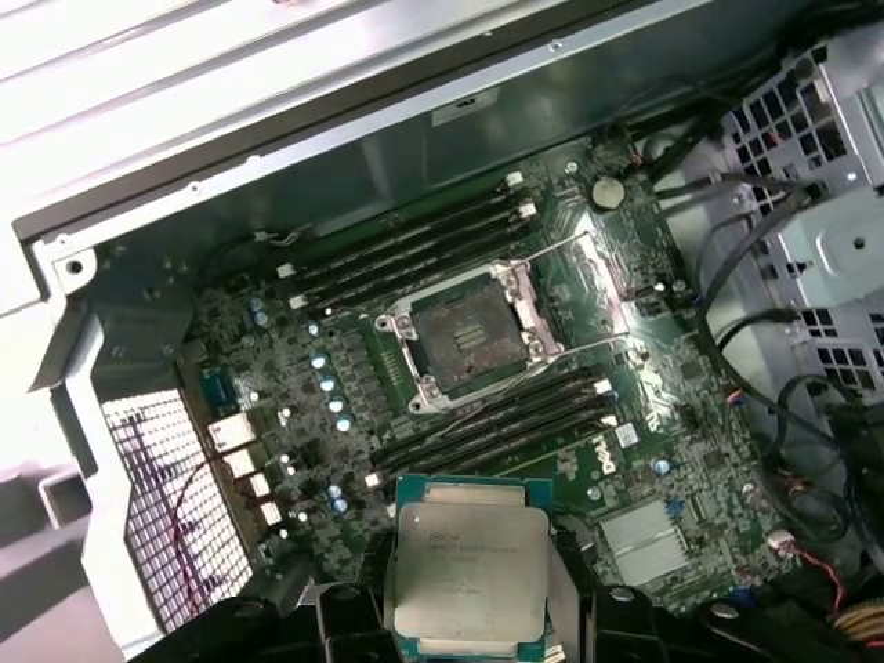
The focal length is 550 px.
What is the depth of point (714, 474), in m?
0.344
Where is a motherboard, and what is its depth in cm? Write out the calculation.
Position in the image: (495, 328)
Edges: (250, 503), (702, 350)
Span in pixels = √((702 - 250)² + (503 - 350)²) = 477 px
Real span ≈ 29.4 cm
Distance = focal length · real span / span in pixels = 550 · 29.4 / 477 = 33.9 cm
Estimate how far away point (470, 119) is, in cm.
25.0
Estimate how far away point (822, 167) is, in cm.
29.0
